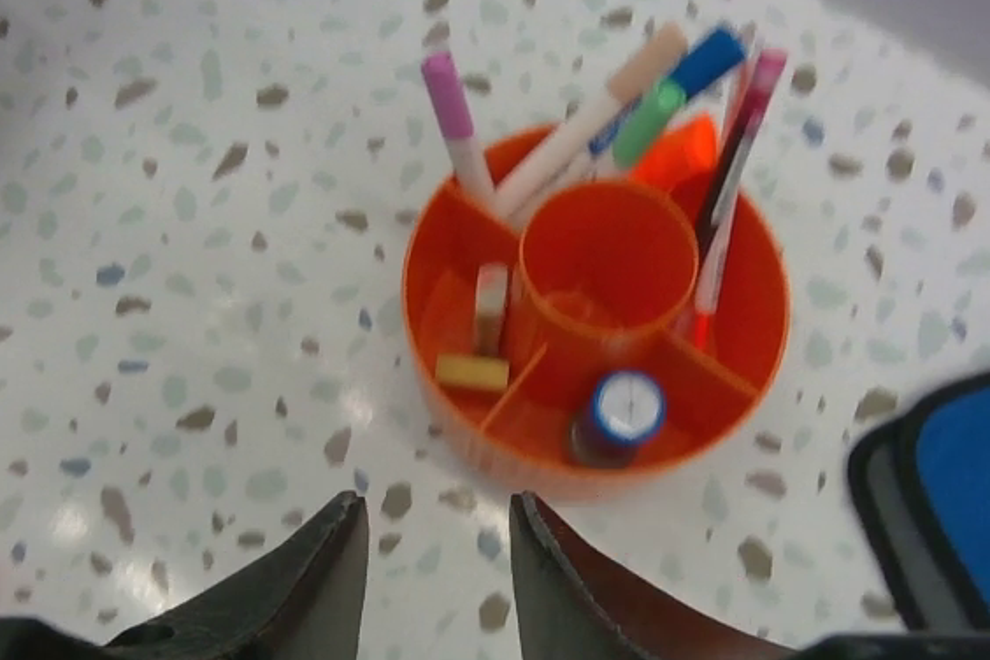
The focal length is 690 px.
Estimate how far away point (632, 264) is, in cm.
27.4
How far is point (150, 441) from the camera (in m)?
0.351
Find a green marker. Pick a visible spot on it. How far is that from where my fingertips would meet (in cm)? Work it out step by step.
Where the fingertips would meet: at (435, 506), depth: about 14.9 cm
Green marker: at (664, 100), depth: about 22.6 cm
Ahead = object depth - fingertip depth = 22.6 - 14.9 = 7.7 cm
Right of the fingertips: about 7.5 cm
Down from the fingertips: about -12.4 cm
Distance = sqrt(ahead^2 + right^2 + down^2) = sqrt(7.7^2 + 7.5^2 + (-12.4)^2) = 16.4 cm
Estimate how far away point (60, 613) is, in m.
0.334
